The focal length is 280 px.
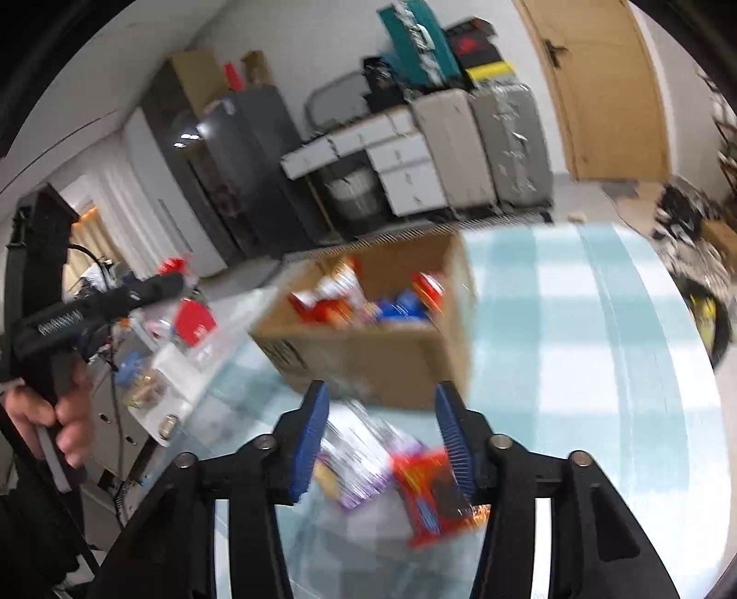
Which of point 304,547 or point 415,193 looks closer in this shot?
point 304,547

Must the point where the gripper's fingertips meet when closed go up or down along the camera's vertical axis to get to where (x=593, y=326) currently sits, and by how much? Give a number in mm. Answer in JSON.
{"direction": "up", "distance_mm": 29}

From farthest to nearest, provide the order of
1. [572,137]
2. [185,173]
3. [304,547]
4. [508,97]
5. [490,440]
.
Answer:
[185,173] → [572,137] → [508,97] → [304,547] → [490,440]

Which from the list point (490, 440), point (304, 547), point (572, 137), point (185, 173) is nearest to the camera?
point (490, 440)

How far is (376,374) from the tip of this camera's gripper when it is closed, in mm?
133

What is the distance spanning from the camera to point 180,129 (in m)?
2.020

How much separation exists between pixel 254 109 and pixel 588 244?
8.708 feet

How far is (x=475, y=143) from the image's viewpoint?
141.5cm

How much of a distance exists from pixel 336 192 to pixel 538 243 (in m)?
1.950

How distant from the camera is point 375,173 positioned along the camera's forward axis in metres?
1.981

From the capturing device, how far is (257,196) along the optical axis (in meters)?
2.319

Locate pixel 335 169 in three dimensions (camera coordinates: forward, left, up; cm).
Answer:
(205.8, 37.0, 122.9)

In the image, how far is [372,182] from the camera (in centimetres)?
200.5

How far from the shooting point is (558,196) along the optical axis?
61.10 inches

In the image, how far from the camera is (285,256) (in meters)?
2.757

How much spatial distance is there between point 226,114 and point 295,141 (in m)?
0.754

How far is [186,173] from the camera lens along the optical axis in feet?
8.082

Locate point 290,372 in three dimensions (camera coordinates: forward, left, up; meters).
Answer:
(0.327, 0.109, -0.062)

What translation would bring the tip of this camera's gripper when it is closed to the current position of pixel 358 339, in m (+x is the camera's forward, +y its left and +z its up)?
(0.106, 0.020, 0.021)

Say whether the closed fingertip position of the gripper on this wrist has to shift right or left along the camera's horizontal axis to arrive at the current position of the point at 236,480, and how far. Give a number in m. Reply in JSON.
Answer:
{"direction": "left", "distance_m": 0.038}

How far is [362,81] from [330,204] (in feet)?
3.801

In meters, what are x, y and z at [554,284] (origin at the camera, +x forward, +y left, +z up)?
(0.344, -0.245, 0.051)

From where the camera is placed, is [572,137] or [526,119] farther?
[572,137]

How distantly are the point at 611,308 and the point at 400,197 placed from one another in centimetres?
187.1

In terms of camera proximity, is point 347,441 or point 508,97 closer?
point 347,441

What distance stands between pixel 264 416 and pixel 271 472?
34.4 cm

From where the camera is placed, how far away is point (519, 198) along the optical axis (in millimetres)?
1520
